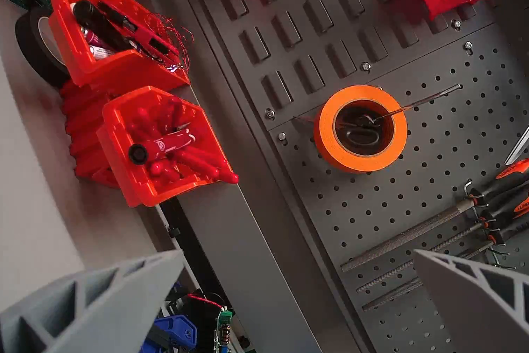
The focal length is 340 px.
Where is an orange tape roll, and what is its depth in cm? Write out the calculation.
Location: (356, 146)
Edges: (314, 129), (406, 129)
Span in pixels = 406 - 314 = 92 px
Real span ≈ 12.3 cm
Distance = focal length · real span / span in pixels = 340 · 12.3 / 92 = 45.5 cm
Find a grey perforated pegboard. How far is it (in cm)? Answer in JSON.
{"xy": [331, 6], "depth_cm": 48.1}
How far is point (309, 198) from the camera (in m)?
0.48
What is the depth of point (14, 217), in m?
0.27
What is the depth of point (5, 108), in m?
0.31
